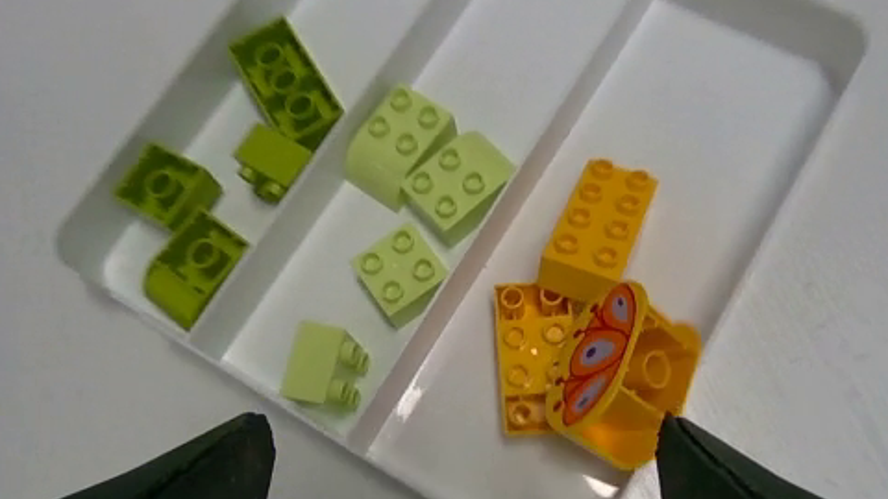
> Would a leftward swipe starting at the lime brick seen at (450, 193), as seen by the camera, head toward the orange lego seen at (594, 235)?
no
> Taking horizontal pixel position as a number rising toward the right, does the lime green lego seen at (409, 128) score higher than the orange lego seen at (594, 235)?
no
